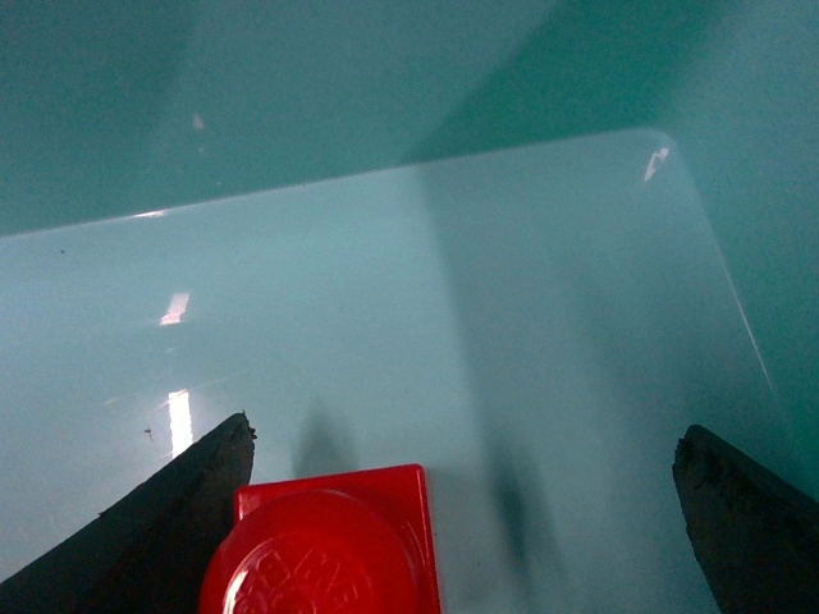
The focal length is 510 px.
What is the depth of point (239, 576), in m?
0.068
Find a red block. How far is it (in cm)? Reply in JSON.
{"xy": [326, 544], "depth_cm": 6.5}
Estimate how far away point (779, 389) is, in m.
0.122
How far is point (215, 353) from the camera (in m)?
0.128
